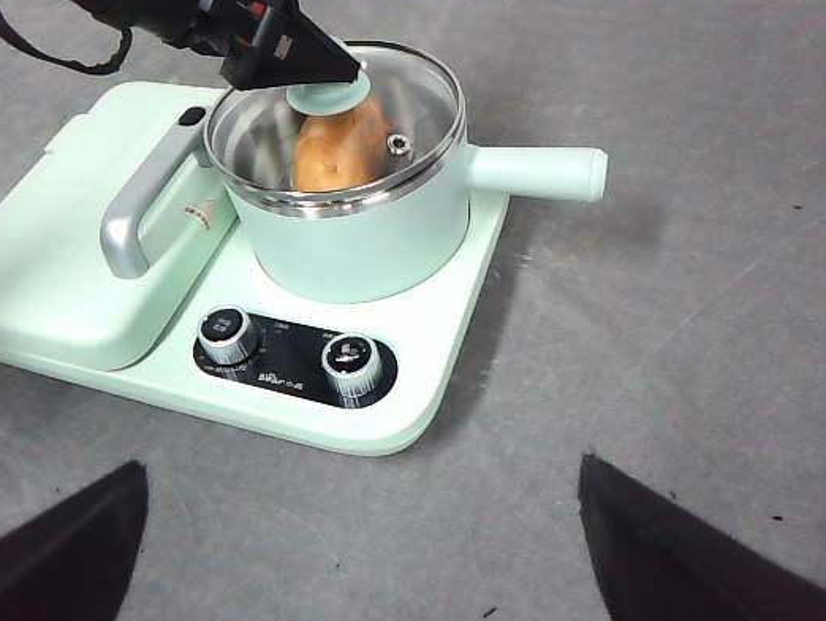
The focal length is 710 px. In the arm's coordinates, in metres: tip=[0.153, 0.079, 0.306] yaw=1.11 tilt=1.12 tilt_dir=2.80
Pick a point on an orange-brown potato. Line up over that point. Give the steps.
Orange-brown potato: at (337, 149)
Spot straight below the gripper: below the picture
Offset right in the picture ≈ -0.048 m
Offset up in the picture ≈ 0.298 m
Picture right, in the arm's axes = (cos(yaw), sin(yaw)) = (cos(1.11), sin(1.11)) = (0.445, 0.896)
Picture up, in the arm's axes = (-sin(yaw), cos(yaw)) = (-0.896, 0.445)
Move = offset right × picture right + offset up × picture up = -0.048 × (0.445, 0.896) + 0.298 × (-0.896, 0.445) = (-0.288, 0.090) m
Target = tip + move = (0.153, 0.079) + (-0.288, 0.090) = (-0.135, 0.169) m
Distance to move = √((-0.288)² + 0.090²) = 0.302 m
Lined up to begin with (within 0.02 m)? 0.302 ≥ 0.02, so no
